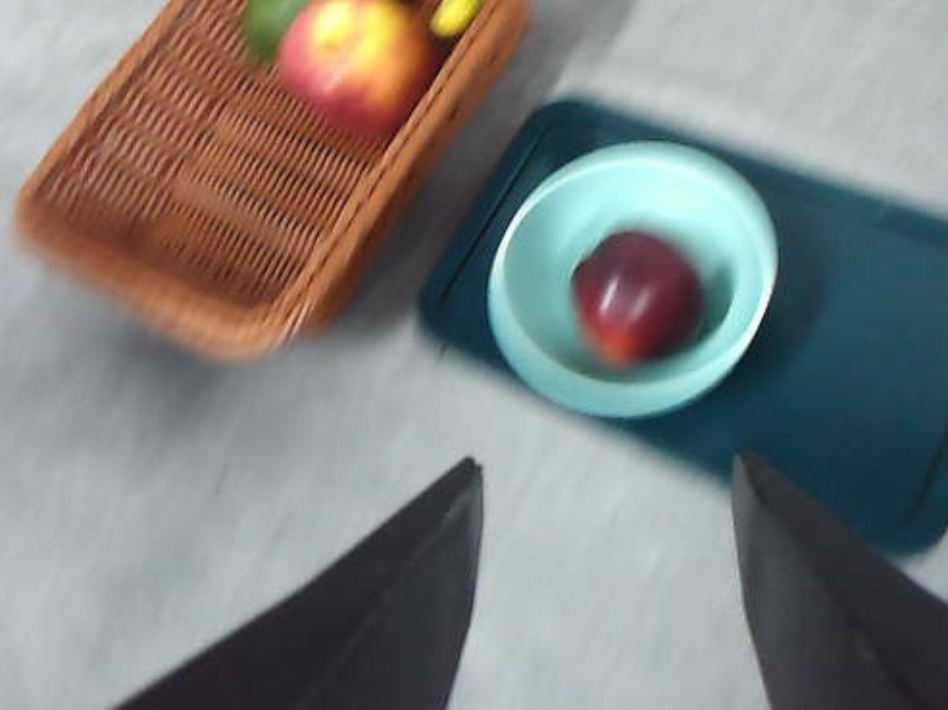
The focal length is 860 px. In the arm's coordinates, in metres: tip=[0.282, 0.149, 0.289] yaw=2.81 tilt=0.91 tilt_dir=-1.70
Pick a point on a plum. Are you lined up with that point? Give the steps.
Plum: at (637, 297)
Going straight down, the gripper lands at: (760, 667)
Error right in the picture ≈ -0.034 m
Error up in the picture ≈ 0.135 m
Picture right, in the arm's axes = (cos(yaw), sin(yaw)) = (cos(2.81), sin(2.81)) = (-0.946, 0.326)
Picture up, in the arm's axes = (-sin(yaw), cos(yaw)) = (-0.326, -0.946)
Move = error right × picture right + error up × picture up = -0.034 × (-0.946, 0.326) + 0.135 × (-0.326, -0.946) = (-0.012, -0.139) m
Target = tip + move = (0.282, 0.149) + (-0.012, -0.139) = (0.270, 0.010) m
Length of the move = √((-0.012)² + (-0.139)²) = 0.140 m
Lined up (within 0.02 m)? 0.140 ≥ 0.02, so no
